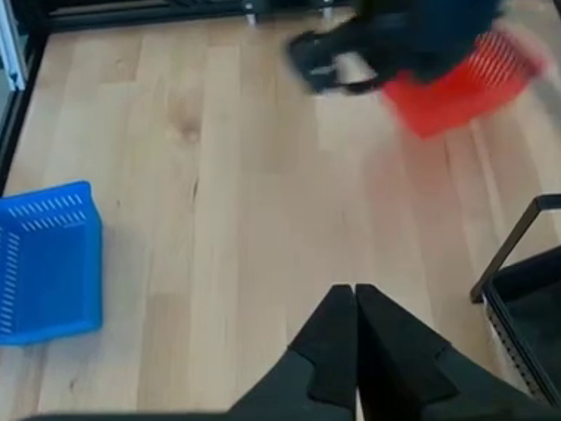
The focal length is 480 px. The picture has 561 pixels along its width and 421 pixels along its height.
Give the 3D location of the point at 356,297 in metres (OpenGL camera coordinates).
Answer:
(0.015, -0.017, -0.094)

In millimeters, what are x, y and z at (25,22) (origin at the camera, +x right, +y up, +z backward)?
(-359, 265, -696)

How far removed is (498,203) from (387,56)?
0.227 m

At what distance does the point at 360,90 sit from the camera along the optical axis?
0.405 meters

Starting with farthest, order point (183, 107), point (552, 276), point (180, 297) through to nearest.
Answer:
point (183, 107), point (180, 297), point (552, 276)

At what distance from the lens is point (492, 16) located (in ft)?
1.003

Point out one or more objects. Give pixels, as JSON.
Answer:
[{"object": "red basket", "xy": [465, 83]}]

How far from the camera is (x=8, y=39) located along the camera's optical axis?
65.0cm

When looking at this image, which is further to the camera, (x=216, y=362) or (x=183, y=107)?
(x=183, y=107)

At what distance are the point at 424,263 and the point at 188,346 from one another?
0.809ft

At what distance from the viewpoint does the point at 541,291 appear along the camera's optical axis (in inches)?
15.82

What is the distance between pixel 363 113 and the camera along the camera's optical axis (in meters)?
0.584

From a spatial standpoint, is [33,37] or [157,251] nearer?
[157,251]

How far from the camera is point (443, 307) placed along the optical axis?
1.479ft

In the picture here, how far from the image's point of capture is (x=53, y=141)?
0.609 meters

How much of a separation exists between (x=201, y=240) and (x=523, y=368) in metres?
0.328

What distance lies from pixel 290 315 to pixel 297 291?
0.025 metres

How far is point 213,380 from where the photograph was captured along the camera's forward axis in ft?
1.437
